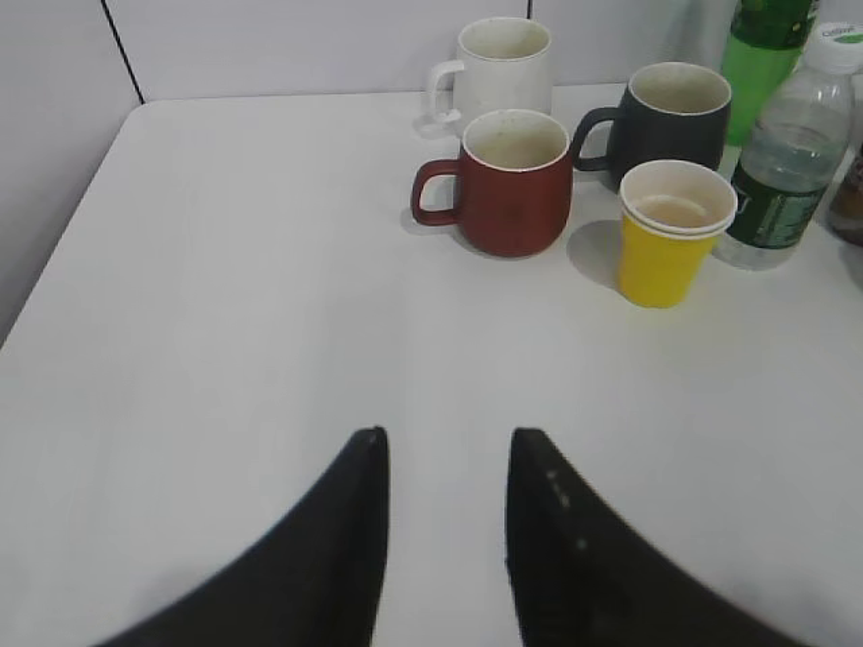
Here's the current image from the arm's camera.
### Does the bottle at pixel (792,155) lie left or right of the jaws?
Right.

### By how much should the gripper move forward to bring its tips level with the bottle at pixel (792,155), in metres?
0.335 metres.

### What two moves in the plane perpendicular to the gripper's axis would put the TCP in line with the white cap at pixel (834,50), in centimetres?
22.4 centimetres to the right and 7.3 centimetres up.

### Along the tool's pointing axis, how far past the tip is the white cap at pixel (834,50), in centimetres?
30.8 centimetres.

